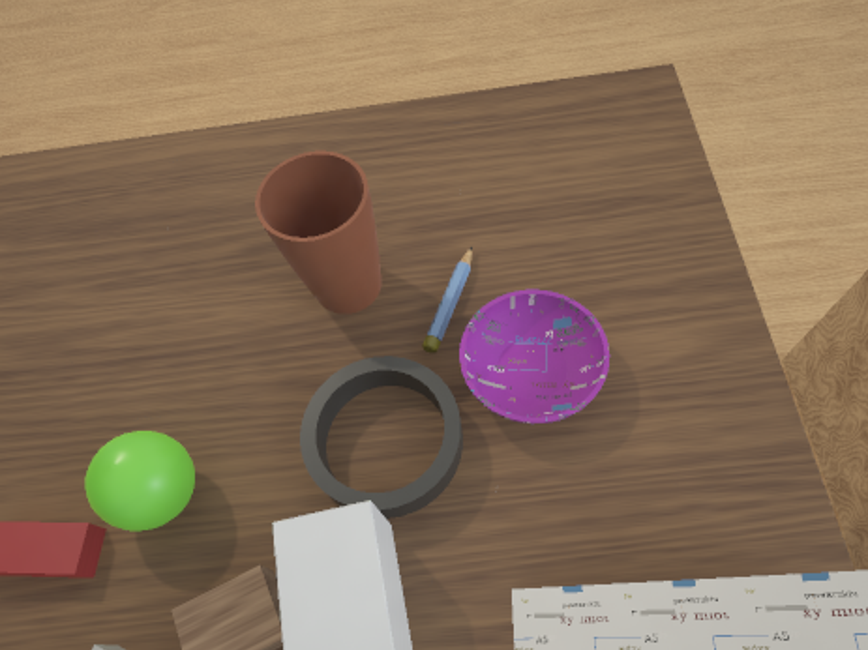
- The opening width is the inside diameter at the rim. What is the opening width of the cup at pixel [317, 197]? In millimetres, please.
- 60 mm.
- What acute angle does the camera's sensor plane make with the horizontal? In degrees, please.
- 30 degrees.
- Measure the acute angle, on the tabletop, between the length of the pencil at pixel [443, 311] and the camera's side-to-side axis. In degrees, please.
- 69 degrees.
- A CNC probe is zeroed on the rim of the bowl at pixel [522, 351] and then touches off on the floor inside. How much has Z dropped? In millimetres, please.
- 22 mm.
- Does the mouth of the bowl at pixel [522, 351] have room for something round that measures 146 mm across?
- No.
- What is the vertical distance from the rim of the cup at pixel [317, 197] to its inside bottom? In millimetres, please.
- 89 mm.
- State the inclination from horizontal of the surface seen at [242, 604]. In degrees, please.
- 0 degrees.
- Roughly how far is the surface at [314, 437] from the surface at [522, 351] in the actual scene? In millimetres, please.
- 141 mm.
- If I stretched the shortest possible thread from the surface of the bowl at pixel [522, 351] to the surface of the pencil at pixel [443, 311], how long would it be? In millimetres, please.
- 22 mm.
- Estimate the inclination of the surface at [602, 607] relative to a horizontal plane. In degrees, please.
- 24 degrees.
